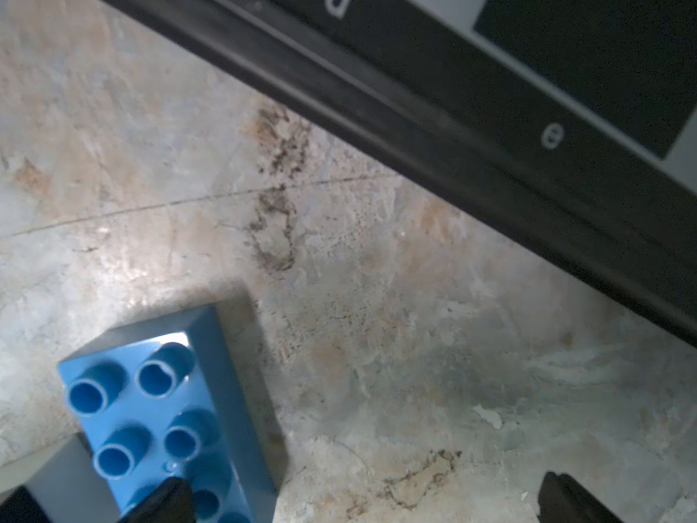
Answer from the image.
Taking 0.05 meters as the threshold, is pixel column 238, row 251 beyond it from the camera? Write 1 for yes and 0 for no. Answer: 1
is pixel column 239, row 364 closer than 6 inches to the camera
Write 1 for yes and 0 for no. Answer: 1
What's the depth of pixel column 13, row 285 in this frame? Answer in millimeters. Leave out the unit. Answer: 101
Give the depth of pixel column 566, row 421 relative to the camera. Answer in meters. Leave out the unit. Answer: 0.119
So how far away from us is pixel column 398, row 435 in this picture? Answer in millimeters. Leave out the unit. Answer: 116
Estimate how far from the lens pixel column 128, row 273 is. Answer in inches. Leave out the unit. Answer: 4.0
